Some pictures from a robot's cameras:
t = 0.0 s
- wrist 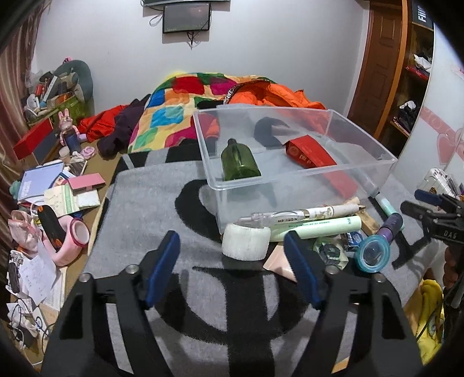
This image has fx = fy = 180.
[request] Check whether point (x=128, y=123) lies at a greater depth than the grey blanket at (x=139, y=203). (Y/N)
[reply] Y
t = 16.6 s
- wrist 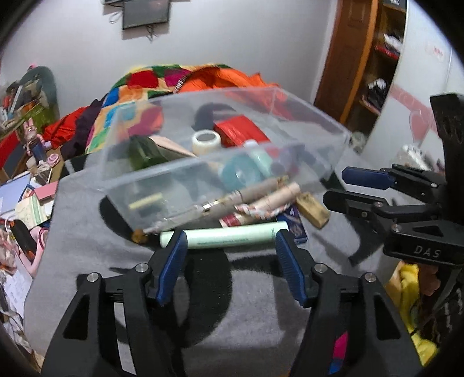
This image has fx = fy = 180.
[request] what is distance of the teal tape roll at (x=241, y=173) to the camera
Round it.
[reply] ~0.15 meters
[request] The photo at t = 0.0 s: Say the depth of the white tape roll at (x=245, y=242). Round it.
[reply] ~0.13 meters
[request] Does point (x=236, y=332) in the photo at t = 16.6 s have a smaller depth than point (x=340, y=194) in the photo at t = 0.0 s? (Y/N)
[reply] Y
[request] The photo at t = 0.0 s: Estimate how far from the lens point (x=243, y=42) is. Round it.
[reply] ~1.26 meters
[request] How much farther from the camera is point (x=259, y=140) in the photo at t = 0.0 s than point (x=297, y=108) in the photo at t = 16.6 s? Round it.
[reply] 0.05 meters
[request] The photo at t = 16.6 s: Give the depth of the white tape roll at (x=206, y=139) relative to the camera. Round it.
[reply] ~0.23 meters
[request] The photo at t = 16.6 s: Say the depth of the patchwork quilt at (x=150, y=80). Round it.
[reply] ~0.65 meters
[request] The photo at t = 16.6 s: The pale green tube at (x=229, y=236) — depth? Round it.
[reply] ~0.14 meters
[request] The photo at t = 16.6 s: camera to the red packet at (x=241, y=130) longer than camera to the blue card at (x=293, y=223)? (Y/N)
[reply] Y
